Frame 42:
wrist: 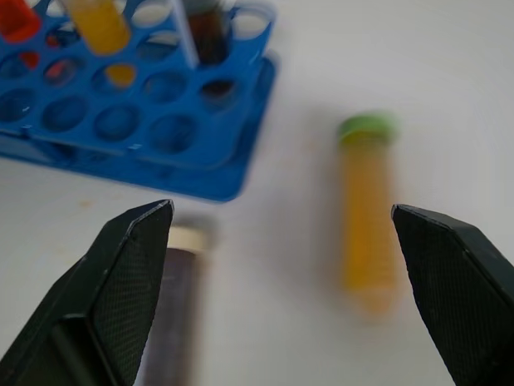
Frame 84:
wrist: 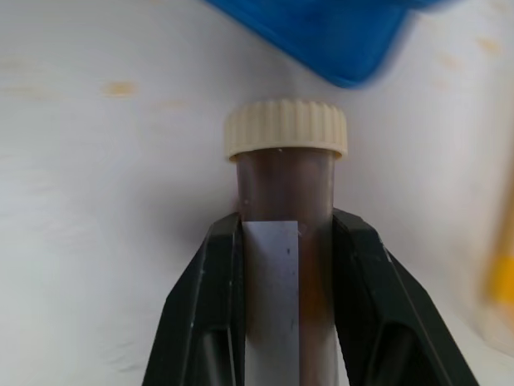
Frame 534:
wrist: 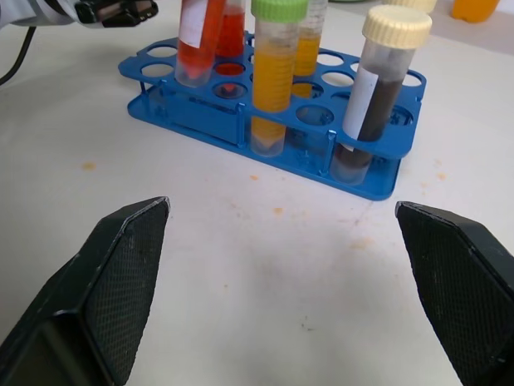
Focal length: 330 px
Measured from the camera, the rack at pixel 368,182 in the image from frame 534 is 255 mm away.
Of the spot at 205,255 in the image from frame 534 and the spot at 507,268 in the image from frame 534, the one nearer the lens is the spot at 507,268 in the image from frame 534.
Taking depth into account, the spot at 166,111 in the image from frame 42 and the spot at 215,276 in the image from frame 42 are 101 mm apart.
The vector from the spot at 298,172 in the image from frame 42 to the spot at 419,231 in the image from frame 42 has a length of 137 mm.
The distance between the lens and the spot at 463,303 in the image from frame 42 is 68 mm.
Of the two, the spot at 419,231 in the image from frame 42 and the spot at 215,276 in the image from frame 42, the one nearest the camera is the spot at 419,231 in the image from frame 42.
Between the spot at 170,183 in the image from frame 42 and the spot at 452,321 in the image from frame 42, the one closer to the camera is the spot at 452,321 in the image from frame 42.
